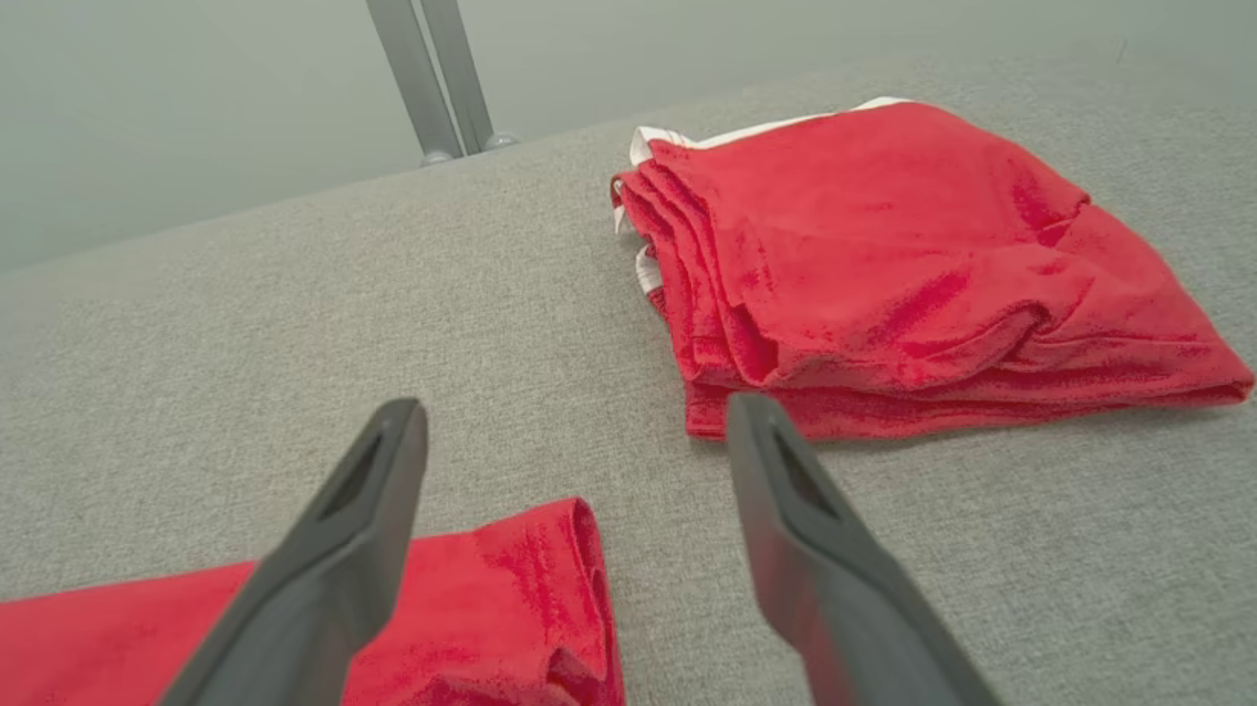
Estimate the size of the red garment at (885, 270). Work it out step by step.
Real size ≈ 15.3 cm
Opposite edges: (654, 294), (1147, 245)
Size in the image = √((1147 − 654)² + (294 − 245)²) = 495 px
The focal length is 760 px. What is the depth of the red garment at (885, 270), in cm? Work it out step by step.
Distance = focal length × real size ÷ size in the image = 760 × 15.3 ÷ 495 = 23.5 cm
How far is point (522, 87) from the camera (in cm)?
71.5
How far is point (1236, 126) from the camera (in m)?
0.32
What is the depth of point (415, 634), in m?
0.20
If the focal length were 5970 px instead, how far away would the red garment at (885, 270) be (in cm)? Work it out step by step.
Distance = focal length × real size ÷ size in the image = 5970 × 15.3 ÷ 495 = 184.5 cm
